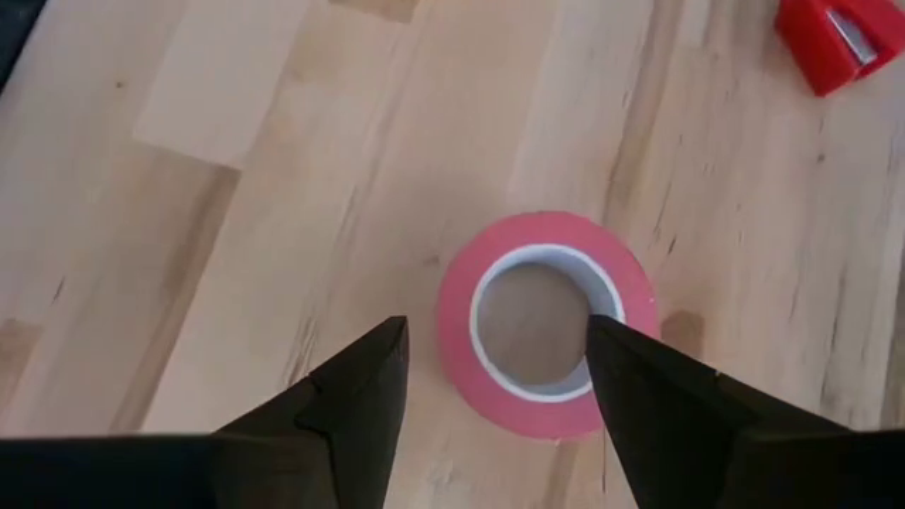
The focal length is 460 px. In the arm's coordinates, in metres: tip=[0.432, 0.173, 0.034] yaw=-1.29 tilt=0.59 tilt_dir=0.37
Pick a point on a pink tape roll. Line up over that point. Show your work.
Pink tape roll: pixel (545, 324)
Spot straight below the gripper: (498, 341)
Gap right in the image ≈ 0.015 m
Gap up in the image ≈ 0.006 m
Image right, in the arm's axes = (cos(yaw), sin(yaw)) = (cos(-1.29), sin(-1.29)) = (0.277, -0.961)
Image up, in the arm's axes = (-sin(yaw), cos(yaw)) = (0.961, 0.277)
Move = gap right × image right + gap up × image up = 0.015 × (0.277, -0.961) + 0.006 × (0.961, 0.277) = (0.010, -0.013) m
Goal = tip + move = (0.432, 0.173) + (0.010, -0.013) = (0.442, 0.160) m
Distance to move = √(0.010² + (-0.013)²) = 0.016 m
Lined up to begin with (within 0.02 m)? 0.016 < 0.02, so yes
